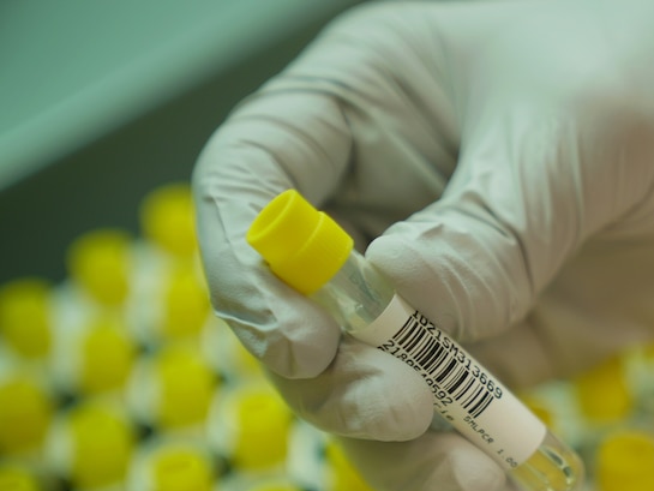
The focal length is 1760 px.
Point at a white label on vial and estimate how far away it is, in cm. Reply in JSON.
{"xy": [457, 384], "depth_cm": 32.1}
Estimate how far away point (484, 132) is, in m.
0.36
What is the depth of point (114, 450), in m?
0.40
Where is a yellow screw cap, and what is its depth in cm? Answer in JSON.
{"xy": [299, 241], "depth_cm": 30.4}
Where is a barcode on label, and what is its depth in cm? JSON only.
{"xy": [445, 367], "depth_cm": 32.0}
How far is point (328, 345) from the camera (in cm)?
31.5
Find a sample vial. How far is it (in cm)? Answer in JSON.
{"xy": [413, 343], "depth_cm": 31.9}
